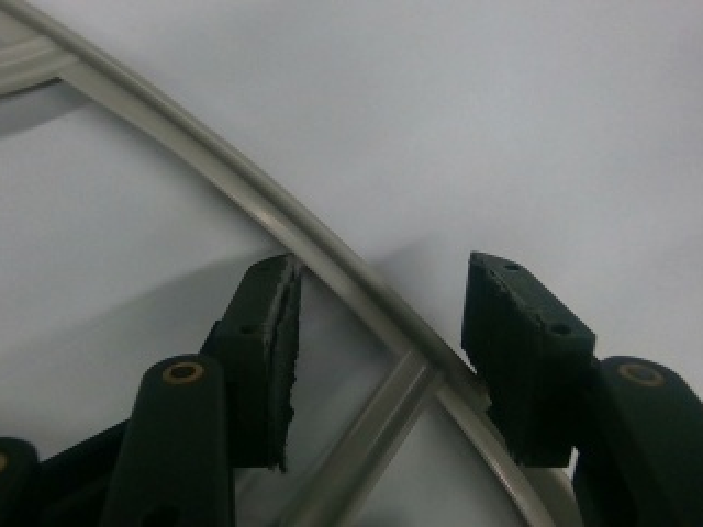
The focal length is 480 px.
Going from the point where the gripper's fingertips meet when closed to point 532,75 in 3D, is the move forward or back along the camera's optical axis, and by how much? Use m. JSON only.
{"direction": "forward", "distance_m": 0.028}

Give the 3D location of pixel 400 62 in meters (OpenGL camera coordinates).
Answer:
(0.014, 0.056, -0.132)

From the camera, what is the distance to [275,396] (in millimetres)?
75

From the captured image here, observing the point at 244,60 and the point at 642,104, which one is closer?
the point at 244,60

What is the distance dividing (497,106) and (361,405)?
9.2 cm

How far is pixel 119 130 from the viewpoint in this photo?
0.11m

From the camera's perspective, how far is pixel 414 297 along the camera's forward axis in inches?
4.13

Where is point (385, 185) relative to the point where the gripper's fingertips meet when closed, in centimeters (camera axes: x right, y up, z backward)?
(0.2, 2.8, -1.1)

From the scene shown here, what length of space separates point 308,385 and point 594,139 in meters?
0.11

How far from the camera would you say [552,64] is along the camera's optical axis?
5.68 inches

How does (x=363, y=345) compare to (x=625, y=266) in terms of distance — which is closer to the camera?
(x=363, y=345)

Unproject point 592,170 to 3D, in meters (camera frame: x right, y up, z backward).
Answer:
(0.070, 0.027, -0.141)

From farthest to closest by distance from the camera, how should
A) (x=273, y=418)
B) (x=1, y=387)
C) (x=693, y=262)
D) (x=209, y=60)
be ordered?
1. (x=693, y=262)
2. (x=209, y=60)
3. (x=1, y=387)
4. (x=273, y=418)

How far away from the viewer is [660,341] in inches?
5.36

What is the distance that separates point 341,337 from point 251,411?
0.04 m

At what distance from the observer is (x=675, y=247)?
0.14m

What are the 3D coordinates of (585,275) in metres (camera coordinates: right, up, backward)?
(0.065, -0.003, -0.134)

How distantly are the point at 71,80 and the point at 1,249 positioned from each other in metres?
0.04

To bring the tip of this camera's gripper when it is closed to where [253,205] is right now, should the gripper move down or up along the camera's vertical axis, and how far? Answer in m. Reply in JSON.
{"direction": "up", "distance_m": 0.019}

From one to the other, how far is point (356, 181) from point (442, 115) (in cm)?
3.2

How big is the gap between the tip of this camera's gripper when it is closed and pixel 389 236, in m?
0.02

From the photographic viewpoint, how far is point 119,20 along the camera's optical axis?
0.12m

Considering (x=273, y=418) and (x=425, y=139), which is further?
(x=425, y=139)

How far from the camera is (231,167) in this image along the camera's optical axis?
0.10m

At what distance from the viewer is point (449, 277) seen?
0.12 metres

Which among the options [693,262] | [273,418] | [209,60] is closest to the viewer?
[273,418]

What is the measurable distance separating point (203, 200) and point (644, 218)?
0.412ft
